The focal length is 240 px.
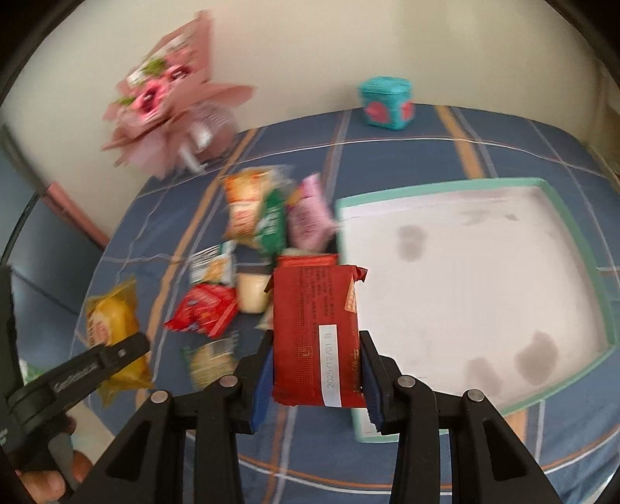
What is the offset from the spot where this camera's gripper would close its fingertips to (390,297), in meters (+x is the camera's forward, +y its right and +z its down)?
(0.079, 0.068, -0.014)

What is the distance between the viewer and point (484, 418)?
0.050 metres

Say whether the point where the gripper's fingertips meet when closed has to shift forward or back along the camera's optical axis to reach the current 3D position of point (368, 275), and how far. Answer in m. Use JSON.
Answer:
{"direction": "forward", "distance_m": 0.096}

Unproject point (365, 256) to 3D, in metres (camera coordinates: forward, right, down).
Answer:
(0.236, 0.052, -0.016)

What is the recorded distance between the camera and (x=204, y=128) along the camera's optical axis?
332 mm

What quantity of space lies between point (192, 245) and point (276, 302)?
28.8cm

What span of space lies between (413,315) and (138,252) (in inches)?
19.22

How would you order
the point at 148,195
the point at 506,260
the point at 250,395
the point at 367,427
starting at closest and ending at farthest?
the point at 250,395 → the point at 367,427 → the point at 506,260 → the point at 148,195

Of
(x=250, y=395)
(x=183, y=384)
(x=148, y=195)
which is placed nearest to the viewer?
(x=250, y=395)

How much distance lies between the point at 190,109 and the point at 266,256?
10.07 inches

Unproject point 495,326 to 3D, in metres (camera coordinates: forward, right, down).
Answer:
(0.163, 0.161, 0.047)

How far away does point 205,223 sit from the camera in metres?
0.351

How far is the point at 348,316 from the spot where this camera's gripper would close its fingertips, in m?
0.033

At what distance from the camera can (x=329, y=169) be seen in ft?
1.056

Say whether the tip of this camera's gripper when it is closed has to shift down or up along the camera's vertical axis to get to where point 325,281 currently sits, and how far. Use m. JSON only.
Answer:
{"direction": "up", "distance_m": 0.033}

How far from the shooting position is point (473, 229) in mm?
213

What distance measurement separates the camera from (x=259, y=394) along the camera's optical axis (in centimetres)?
7.4

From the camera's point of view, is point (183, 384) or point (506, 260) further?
point (183, 384)

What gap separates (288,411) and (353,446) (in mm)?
65

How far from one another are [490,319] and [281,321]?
0.605 ft

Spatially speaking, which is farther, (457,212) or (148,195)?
(148,195)

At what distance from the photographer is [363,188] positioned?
0.284m

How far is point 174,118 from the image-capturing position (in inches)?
10.40

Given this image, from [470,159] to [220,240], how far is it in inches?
15.01

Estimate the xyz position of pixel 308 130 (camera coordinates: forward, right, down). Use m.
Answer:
(0.409, -0.010, -0.280)

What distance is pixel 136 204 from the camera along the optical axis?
21.12 inches

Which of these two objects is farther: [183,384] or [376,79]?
[376,79]
